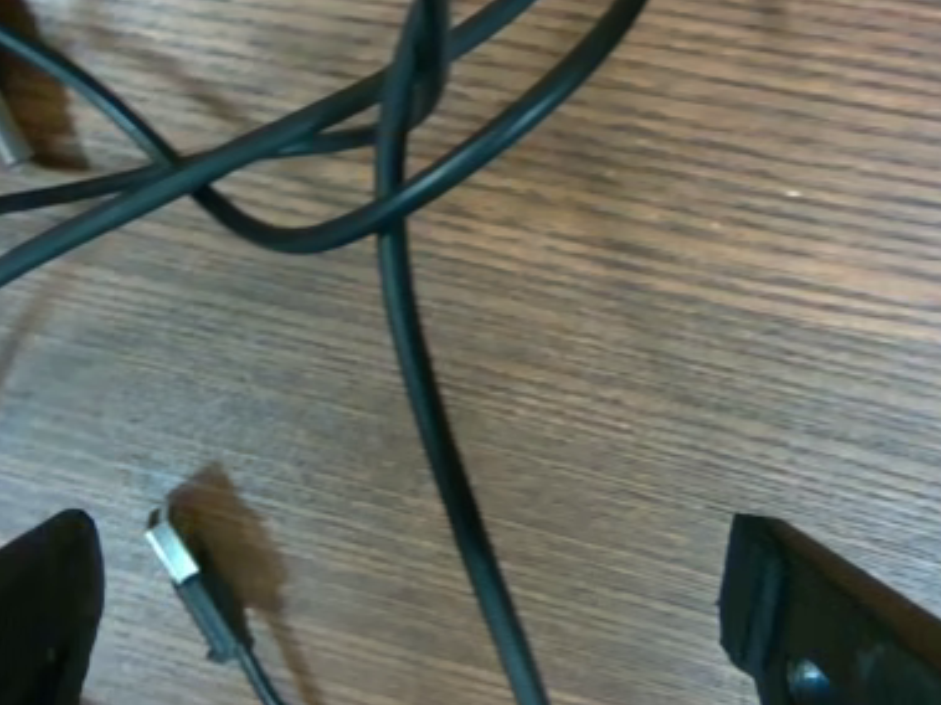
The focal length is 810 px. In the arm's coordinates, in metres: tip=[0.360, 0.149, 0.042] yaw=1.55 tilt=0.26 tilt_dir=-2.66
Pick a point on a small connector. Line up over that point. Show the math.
Small connector: at (202, 587)
Where the gripper would land: (461, 391)
Error right in the image ≈ -0.048 m
Error up in the image ≈ -0.039 m
Image right, in the arm's axes = (cos(yaw), sin(yaw)) = (cos(1.55), sin(1.55)) = (0.021, 1.000)
Image up, in the arm's axes = (-sin(yaw), cos(yaw)) = (-1.000, 0.021)
Move = error right × image right + error up × image up = -0.048 × (0.021, 1.000) + (-0.039) × (-1.000, 0.021) = (0.038, -0.049) m
Goal = tip + move = (0.360, 0.149) + (0.038, -0.049) = (0.398, 0.100) m
Distance to move = √(0.038² + (-0.049)²) = 0.062 m
Lined up before moving (within 0.02 m)? 0.062 ≥ 0.02, so no
